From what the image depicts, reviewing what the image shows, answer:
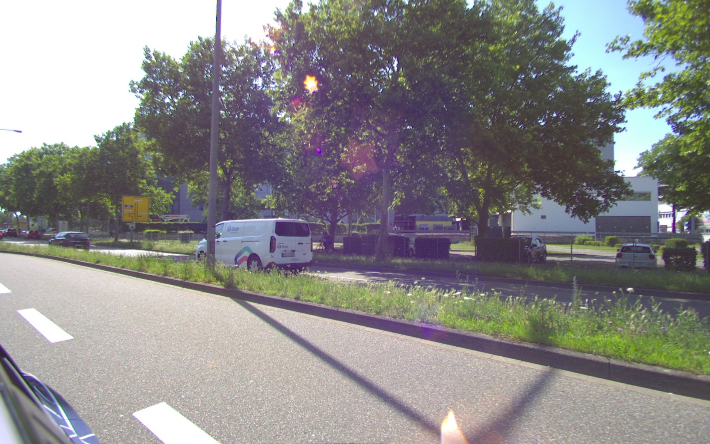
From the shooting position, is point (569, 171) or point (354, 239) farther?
point (354, 239)

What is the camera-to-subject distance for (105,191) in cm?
4059

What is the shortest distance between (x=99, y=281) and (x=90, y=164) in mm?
36629

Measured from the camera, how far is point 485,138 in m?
15.0

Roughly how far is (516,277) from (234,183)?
21238mm

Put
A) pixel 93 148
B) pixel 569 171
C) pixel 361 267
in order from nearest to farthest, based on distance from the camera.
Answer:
pixel 361 267, pixel 569 171, pixel 93 148

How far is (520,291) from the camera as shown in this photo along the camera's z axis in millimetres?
10009

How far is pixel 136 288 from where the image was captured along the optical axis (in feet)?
30.8

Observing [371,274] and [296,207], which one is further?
[296,207]

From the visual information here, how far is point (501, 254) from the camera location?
21.1m

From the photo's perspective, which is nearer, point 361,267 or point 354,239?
point 361,267

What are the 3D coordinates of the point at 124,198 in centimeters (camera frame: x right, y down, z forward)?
(-2387, -224, 3915)

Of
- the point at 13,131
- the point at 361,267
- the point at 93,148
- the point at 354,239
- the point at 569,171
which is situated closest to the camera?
the point at 361,267

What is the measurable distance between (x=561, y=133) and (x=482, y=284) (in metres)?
11.8

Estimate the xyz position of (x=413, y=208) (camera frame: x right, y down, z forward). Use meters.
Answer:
(4.43, -0.78, 25.33)

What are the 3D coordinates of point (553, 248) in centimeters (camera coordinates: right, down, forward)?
(1063, 139, 1924)

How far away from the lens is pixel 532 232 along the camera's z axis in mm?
56652

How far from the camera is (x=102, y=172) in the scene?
40945 millimetres

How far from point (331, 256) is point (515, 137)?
415 inches

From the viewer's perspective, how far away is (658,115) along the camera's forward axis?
41.1ft

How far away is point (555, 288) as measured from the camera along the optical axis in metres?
10.8

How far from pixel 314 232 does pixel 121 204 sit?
4615 cm

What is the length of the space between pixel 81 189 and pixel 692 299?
49.4m
